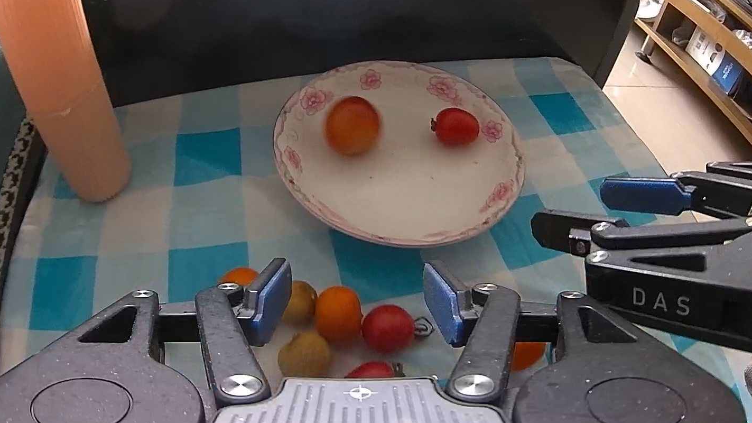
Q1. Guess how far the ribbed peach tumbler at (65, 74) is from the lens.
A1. ~17.4cm.

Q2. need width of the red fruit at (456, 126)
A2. ~3.6cm.

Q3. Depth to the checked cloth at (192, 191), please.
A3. ~26.6cm.

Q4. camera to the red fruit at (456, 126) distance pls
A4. ~28.7cm.

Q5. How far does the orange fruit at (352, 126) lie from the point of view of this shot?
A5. ~27.8cm.

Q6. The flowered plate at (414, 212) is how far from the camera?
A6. ~26.0cm.

